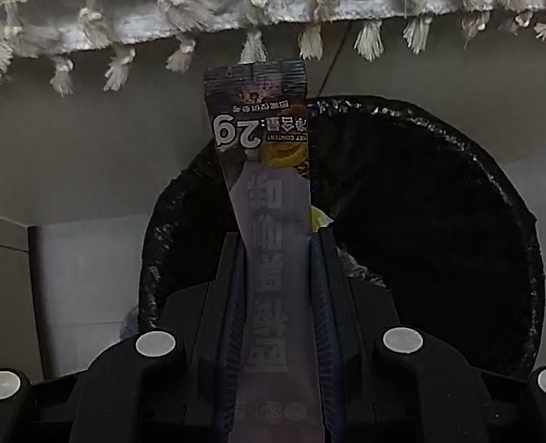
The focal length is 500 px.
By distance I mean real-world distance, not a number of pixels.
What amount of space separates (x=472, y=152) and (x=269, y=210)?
0.27 meters

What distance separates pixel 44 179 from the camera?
0.52 metres

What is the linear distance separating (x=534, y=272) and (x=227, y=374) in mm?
325

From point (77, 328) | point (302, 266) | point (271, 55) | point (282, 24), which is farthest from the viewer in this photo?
point (77, 328)

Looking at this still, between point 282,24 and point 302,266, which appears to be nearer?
point 302,266

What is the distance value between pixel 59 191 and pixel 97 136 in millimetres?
246

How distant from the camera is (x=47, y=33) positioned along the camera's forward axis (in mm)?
174

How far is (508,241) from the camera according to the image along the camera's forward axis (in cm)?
35.2

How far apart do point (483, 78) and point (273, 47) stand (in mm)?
225

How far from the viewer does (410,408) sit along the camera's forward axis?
0.230ft

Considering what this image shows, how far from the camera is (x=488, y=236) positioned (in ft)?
1.22

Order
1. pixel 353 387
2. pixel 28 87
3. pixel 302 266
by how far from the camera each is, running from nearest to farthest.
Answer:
pixel 353 387
pixel 302 266
pixel 28 87

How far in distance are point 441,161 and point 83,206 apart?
550 millimetres

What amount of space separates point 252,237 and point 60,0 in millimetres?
113

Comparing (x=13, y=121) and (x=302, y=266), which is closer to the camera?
(x=302, y=266)

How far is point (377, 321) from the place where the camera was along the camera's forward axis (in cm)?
9.0

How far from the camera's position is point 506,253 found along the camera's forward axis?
0.36 metres

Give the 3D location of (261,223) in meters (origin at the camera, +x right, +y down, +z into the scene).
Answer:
(-0.003, 0.000, 0.127)

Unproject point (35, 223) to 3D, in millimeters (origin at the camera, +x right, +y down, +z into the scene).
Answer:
(-424, 16, 833)

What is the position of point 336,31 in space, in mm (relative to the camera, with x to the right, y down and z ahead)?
(32, -93, 234)

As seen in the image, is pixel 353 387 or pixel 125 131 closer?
pixel 353 387

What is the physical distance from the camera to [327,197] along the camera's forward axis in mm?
489

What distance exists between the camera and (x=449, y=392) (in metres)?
0.07
